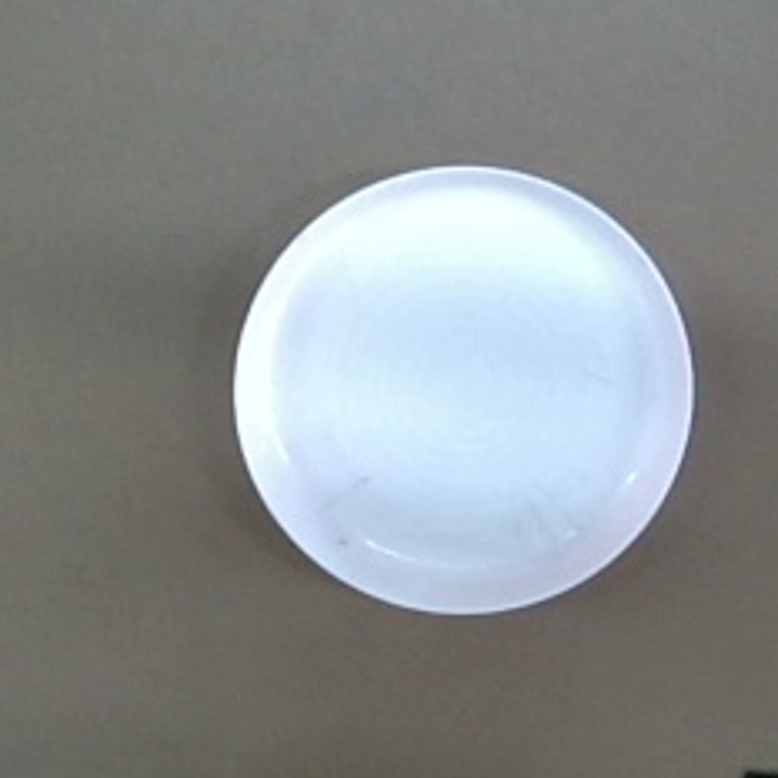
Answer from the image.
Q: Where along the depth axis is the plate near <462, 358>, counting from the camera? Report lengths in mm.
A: 526 mm.
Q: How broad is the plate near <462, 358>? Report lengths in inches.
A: 7.3 in.
